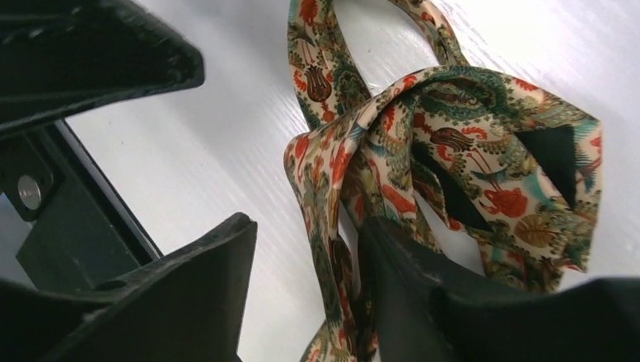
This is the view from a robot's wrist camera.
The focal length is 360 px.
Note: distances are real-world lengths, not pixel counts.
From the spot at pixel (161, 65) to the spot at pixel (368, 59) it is eleven centimetres.
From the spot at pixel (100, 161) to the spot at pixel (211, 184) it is eleven centimetres.
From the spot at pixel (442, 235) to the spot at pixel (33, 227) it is thirty-five centimetres.
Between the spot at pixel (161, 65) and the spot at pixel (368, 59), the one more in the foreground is the spot at pixel (161, 65).
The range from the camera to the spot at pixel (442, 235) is eighteen centimetres.
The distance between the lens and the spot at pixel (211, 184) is twenty-four centimetres.
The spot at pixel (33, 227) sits thirty-two centimetres from the camera.
